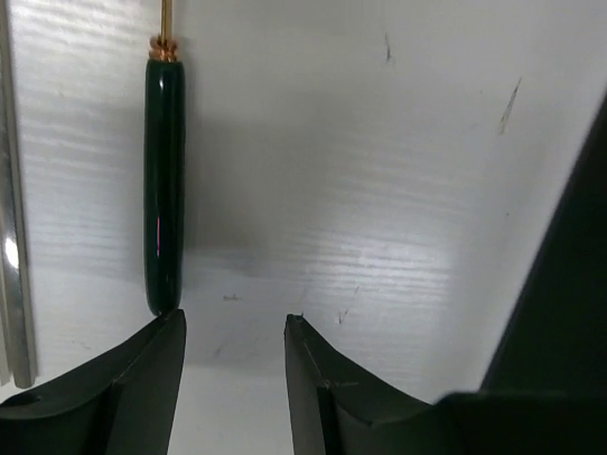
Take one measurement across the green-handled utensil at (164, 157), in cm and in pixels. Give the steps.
True size ≈ 1.2 cm
Edge pixels: (143, 157), (184, 158)
Apparent size = √((184 - 143)² + (158 - 157)²) = 41 px
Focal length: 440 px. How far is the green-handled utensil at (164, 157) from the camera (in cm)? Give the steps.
Depth = focal length · true size / apparent size = 440 · 1.2 / 41 = 12.9 cm
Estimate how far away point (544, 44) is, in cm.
13.1
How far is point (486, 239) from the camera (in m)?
0.17
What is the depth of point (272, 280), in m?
0.16
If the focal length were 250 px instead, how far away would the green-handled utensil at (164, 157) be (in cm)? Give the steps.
Depth = focal length · true size / apparent size = 250 · 1.2 / 41 = 7.3 cm
